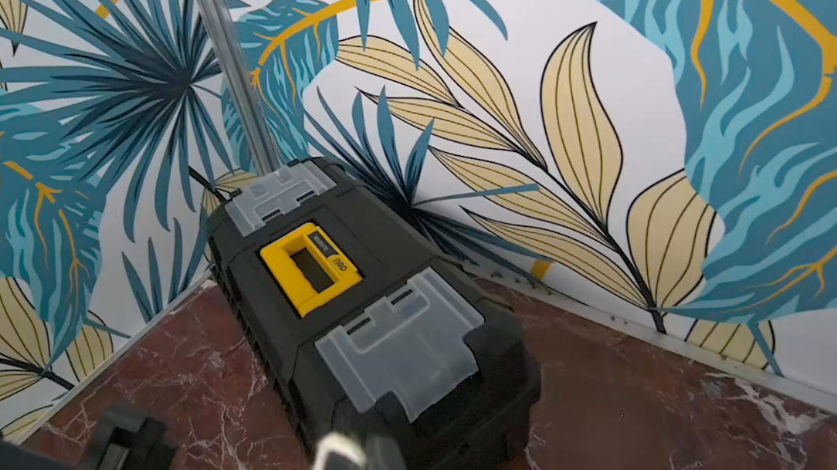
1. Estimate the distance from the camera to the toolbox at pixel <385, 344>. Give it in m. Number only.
0.448
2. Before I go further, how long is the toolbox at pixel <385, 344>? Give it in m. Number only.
0.421
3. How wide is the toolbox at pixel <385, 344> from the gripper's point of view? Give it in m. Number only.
0.202
